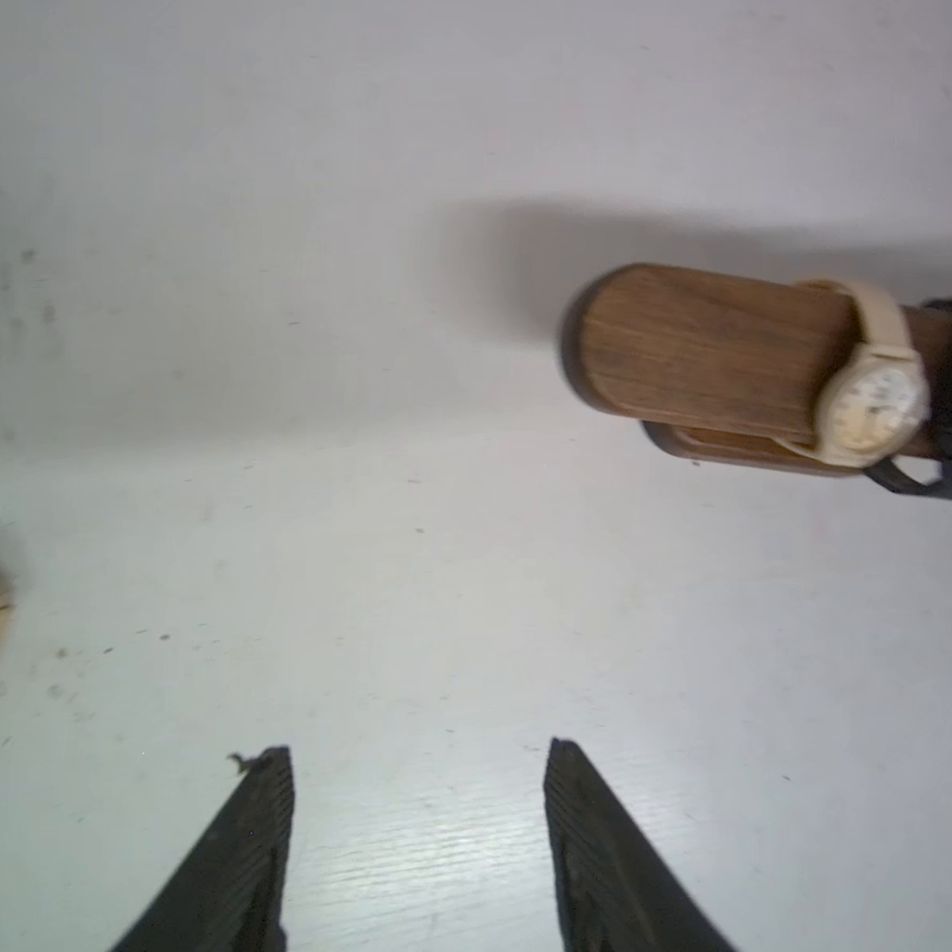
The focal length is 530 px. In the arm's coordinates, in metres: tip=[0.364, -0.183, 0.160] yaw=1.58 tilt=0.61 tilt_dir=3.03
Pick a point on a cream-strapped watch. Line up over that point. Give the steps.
Cream-strapped watch: at (874, 398)
Going straight down, the gripper lands at: (397, 636)
Error right in the picture ≈ 0.153 m
Error up in the picture ≈ 0.081 m
Picture right, in the arm's axes = (cos(yaw), sin(yaw)) = (cos(1.58), sin(1.58)) = (-0.009, 1.000)
Picture up, in the arm's axes = (-sin(yaw), cos(yaw)) = (-1.000, -0.009)
Move = error right × picture right + error up × picture up = 0.153 × (-0.009, 1.000) + 0.081 × (-1.000, -0.009) = (-0.082, 0.152) m
Goal = tip + move = (0.364, -0.183) + (-0.082, 0.152) = (0.282, -0.031) m
Length of the move = √((-0.082)² + 0.152²) = 0.173 m
Lined up before the move (within 0.02 m)? 0.173 ≥ 0.02, so no
